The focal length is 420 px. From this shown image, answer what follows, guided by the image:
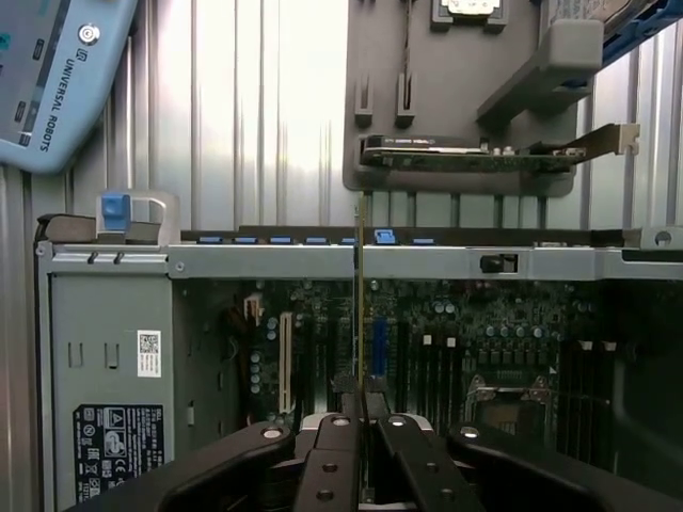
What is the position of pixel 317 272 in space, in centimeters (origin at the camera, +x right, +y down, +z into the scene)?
(-1.2, 0.6, 21.7)

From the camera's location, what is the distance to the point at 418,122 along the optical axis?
37.2 cm

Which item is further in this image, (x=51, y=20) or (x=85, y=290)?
(x=51, y=20)

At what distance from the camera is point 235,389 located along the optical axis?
355 mm

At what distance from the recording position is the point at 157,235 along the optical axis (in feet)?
0.85

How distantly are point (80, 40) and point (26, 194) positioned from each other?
15.0cm

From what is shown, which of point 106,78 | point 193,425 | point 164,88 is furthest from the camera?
point 164,88

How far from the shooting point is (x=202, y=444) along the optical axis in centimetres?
27.6

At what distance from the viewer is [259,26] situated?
379 millimetres

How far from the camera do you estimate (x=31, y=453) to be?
397 mm

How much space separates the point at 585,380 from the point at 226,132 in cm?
39.0

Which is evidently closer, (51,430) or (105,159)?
(51,430)

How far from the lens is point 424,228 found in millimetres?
371

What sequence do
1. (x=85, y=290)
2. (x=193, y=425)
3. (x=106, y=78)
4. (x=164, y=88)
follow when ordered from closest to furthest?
(x=85, y=290) → (x=193, y=425) → (x=106, y=78) → (x=164, y=88)

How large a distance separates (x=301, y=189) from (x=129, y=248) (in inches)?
7.39

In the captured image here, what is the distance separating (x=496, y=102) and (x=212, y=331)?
27.5 centimetres

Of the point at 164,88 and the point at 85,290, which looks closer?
the point at 85,290

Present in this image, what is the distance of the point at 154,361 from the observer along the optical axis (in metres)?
0.23

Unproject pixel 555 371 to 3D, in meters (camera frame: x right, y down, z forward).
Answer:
(0.190, 0.098, 0.369)

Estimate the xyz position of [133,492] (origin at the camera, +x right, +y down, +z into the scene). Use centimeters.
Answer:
(-3.8, 4.2, 7.6)

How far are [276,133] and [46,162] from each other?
0.642ft

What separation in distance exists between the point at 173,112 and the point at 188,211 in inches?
3.61

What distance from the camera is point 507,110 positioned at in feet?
1.12
